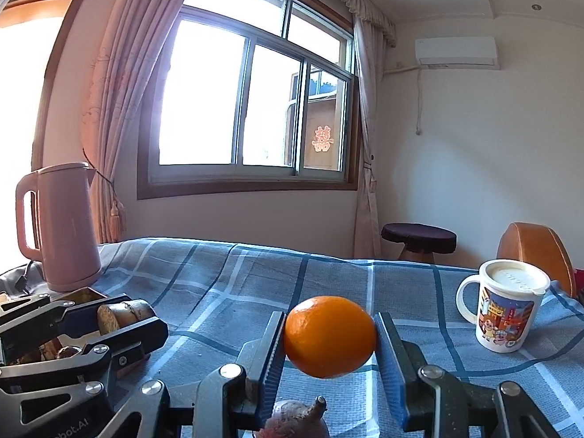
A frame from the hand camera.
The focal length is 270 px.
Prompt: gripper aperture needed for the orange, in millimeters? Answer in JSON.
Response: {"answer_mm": 37}

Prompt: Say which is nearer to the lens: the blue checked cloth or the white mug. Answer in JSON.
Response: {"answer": "white mug"}

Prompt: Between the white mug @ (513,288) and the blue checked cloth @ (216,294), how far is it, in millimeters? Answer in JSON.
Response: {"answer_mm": 387}

